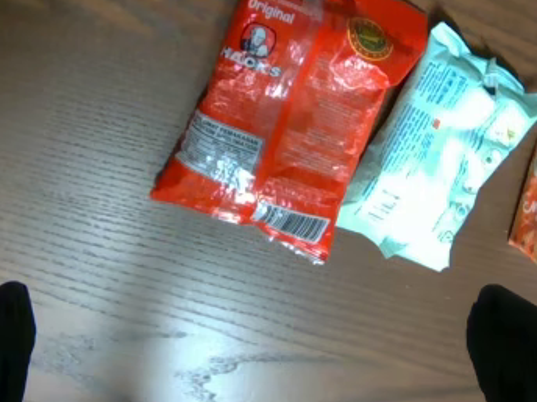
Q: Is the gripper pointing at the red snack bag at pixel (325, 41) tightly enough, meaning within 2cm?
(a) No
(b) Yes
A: (a) No
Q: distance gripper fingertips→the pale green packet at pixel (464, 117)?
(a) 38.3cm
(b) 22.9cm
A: (b) 22.9cm
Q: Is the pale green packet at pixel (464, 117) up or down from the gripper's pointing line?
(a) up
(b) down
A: (b) down
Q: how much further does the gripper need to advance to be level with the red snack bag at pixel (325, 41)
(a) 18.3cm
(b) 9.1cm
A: (a) 18.3cm
